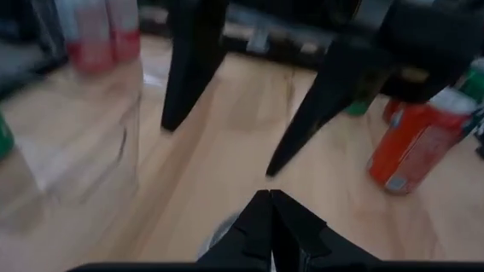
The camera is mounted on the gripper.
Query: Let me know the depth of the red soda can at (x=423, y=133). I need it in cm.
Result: about 28.7 cm
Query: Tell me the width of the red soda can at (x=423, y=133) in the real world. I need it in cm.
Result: about 6.9 cm
